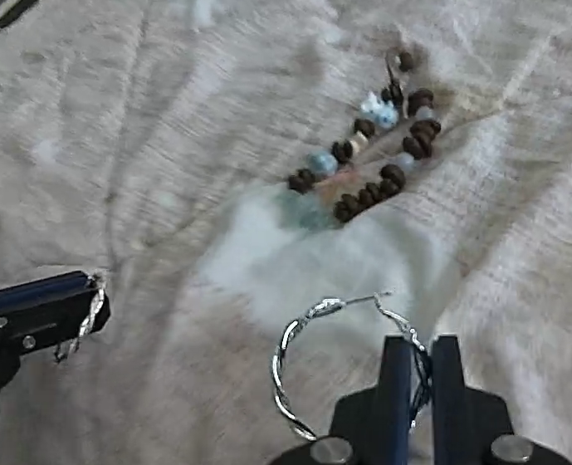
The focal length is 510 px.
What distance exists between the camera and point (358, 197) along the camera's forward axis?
0.189m

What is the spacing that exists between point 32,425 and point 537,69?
0.270 meters

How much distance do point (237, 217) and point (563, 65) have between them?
0.490 feet

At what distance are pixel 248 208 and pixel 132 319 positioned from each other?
67 millimetres

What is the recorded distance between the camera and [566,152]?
158 mm

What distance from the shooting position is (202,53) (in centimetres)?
30.1

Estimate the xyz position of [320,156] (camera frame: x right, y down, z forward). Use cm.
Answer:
(1.4, -3.1, 20.5)

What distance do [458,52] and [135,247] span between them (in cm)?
17.2

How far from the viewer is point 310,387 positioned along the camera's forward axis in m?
0.154

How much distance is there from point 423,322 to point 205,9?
0.951 ft

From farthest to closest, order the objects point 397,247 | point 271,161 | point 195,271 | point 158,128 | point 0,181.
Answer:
point 0,181 → point 158,128 → point 271,161 → point 195,271 → point 397,247

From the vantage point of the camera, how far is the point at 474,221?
0.162 meters

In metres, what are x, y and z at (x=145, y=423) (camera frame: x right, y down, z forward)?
(-0.052, 0.065, 0.166)

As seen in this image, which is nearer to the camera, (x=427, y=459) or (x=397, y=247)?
(x=427, y=459)

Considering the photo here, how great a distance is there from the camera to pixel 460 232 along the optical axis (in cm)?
16.1

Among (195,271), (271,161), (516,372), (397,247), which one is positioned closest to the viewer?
(516,372)

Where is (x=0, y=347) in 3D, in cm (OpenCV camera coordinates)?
(-10.1, 3.9, 15.4)

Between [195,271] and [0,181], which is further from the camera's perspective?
[0,181]

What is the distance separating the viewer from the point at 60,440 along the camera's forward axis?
187 millimetres

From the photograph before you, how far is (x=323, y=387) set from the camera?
0.152 m

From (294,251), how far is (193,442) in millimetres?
78

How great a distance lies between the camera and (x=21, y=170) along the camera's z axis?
0.979 ft

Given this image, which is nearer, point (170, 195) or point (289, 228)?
point (289, 228)
